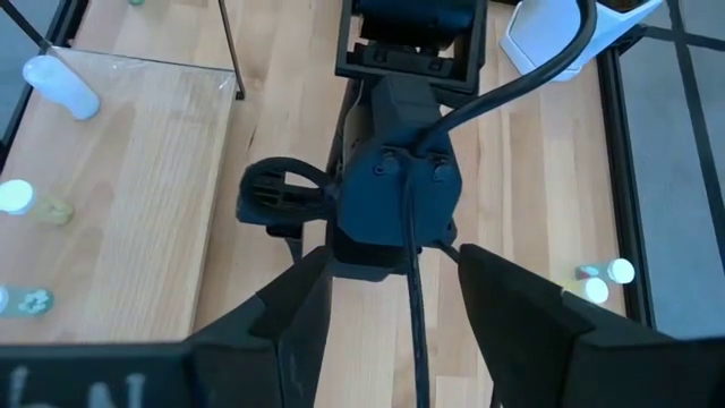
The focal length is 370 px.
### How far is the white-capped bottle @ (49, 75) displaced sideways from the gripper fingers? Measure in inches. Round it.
It comes to 11 inches left.

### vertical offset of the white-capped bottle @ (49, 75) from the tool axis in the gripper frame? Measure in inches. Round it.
Shift 2 inches up.

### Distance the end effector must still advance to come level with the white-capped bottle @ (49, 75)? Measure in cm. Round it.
I'd say 25 centimeters.

